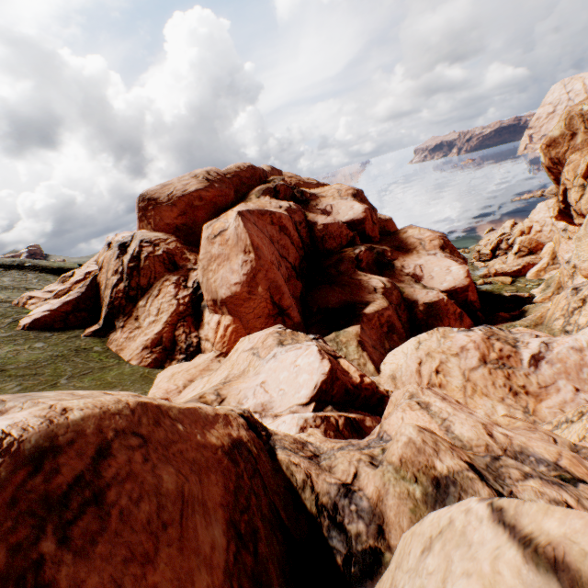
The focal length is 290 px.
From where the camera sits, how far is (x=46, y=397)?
2.30 m

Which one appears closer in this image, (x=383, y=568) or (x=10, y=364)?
(x=383, y=568)

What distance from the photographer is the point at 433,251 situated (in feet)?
129

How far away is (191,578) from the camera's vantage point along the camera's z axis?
1769 millimetres

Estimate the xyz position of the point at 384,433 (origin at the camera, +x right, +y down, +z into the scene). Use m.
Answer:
(1.54, 2.36, 4.99)

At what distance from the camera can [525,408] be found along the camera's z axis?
1474 centimetres

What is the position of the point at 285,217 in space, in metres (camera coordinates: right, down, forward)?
(-0.99, -8.73, 33.44)

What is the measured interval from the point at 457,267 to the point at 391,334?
14974 mm

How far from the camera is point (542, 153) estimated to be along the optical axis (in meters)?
40.4

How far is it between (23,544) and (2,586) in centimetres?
14

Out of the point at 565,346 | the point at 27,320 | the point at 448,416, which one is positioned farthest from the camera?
the point at 27,320

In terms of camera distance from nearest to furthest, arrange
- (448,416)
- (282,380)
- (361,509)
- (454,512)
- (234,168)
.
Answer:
(454,512) → (361,509) → (448,416) → (282,380) → (234,168)

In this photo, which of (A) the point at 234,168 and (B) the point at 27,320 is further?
(A) the point at 234,168

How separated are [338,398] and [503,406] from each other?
8.63 meters

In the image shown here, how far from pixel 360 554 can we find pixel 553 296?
51473 millimetres

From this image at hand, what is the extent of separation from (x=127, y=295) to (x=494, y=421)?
35.3 metres

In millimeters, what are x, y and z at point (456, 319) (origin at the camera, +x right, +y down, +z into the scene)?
(17684, 2755, 32062)

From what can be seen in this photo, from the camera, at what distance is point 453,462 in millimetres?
3070

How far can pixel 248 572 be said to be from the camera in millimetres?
2205

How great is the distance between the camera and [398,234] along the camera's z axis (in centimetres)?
4506

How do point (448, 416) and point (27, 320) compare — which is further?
point (27, 320)

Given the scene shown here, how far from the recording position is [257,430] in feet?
13.1

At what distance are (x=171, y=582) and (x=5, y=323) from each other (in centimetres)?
4482
